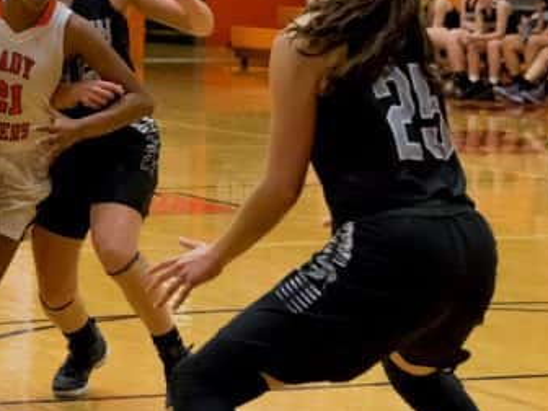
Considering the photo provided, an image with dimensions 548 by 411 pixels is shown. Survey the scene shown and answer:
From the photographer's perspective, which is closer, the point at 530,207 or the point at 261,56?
the point at 530,207

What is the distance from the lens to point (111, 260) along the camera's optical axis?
6.46 meters

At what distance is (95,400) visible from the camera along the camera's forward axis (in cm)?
689

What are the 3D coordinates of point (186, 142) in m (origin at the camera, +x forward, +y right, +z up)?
(16.73, -0.71, 0.51)

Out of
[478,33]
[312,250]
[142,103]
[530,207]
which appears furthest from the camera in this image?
[478,33]

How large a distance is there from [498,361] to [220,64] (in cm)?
2201

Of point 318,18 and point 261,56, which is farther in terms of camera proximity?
point 261,56

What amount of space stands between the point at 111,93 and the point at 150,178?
418mm

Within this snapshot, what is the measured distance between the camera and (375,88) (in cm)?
447

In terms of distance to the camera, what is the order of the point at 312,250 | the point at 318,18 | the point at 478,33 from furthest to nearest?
the point at 478,33, the point at 312,250, the point at 318,18

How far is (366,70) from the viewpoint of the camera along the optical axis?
4440 mm

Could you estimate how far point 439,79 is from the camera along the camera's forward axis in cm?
458

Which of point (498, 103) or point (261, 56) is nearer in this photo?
point (498, 103)

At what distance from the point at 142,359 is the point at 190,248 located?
9.92ft

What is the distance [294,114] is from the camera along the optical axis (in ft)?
14.5

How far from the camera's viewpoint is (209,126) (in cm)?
1835

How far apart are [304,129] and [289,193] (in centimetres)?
14

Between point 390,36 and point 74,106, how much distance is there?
7.22 ft

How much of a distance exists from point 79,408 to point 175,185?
686 centimetres

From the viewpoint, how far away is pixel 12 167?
6.46m

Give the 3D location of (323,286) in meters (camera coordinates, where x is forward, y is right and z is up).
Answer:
(4.42, 0.11, -0.17)

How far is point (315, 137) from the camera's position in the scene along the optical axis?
449cm

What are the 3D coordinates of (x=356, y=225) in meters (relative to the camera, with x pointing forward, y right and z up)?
(4.48, 0.18, -0.04)
